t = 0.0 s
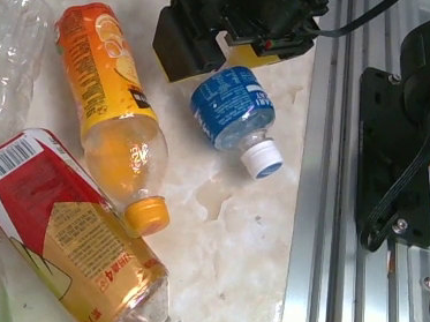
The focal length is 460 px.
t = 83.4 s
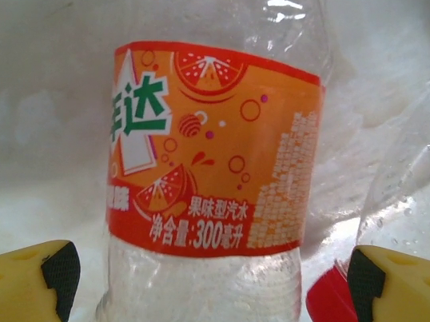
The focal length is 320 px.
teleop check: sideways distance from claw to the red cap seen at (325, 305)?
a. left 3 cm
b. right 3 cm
b.
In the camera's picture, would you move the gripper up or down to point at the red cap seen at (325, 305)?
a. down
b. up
a.
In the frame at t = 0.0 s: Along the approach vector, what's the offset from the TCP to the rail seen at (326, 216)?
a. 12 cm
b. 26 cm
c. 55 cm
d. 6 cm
b.
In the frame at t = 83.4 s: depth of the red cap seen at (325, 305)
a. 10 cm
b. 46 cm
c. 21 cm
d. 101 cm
a.
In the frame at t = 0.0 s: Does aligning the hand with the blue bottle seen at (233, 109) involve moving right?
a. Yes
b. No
a.
